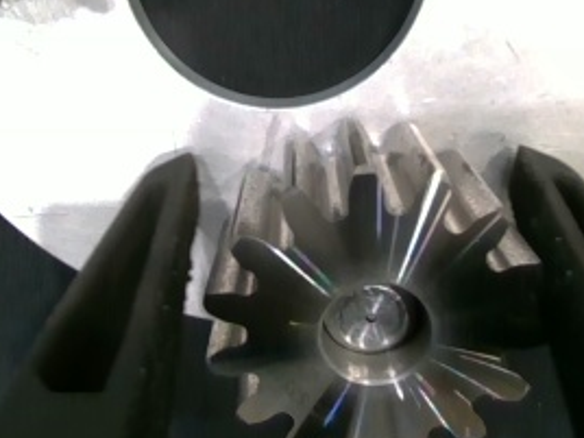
I'd like the distance from the camera to the larger gear seen at (367, 321). around 10.7 cm
Give me the depth of the surface at (478, 35). around 11.8 cm
Measured from the camera, is the surface at (96, 177) farther than the surface at (212, 360)? Reply YES or NO. YES
